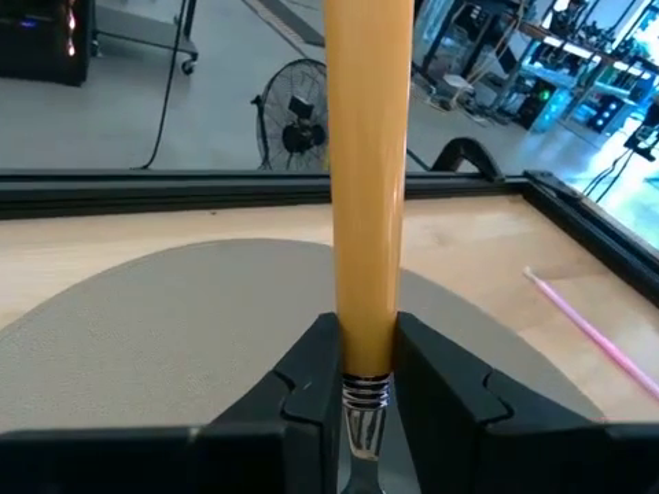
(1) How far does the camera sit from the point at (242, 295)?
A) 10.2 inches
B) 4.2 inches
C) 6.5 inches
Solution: A
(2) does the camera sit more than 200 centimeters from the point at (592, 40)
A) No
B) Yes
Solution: B
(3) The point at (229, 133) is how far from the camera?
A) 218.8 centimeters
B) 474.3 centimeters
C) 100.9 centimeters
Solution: A
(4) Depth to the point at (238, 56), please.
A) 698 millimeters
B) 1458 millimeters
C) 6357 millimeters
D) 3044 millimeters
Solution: D
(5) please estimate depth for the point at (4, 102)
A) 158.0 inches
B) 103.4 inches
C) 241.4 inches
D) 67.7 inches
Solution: D
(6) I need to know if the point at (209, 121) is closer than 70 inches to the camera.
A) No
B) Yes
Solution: A
